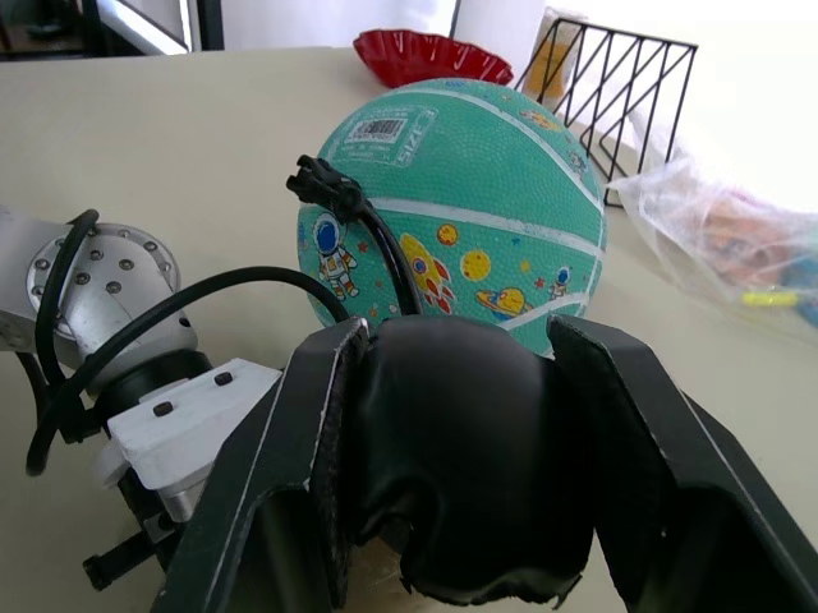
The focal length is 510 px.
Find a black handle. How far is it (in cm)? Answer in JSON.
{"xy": [459, 460], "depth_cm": 6.7}
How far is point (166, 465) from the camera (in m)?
0.143
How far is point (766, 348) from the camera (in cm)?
39.9
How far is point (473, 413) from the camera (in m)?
0.071
